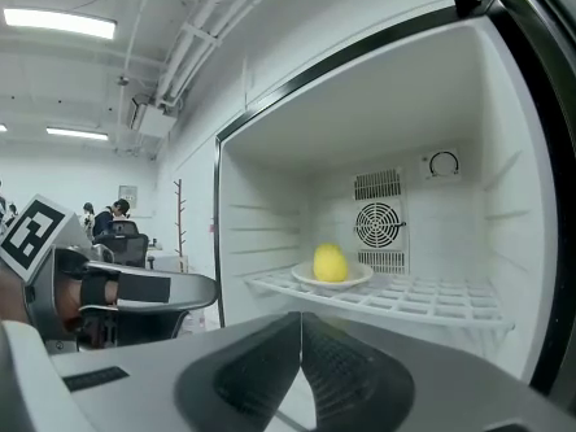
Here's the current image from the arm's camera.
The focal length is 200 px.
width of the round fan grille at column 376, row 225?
About 3.1 in.
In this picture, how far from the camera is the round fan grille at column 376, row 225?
Somewhere near 13.0 in.
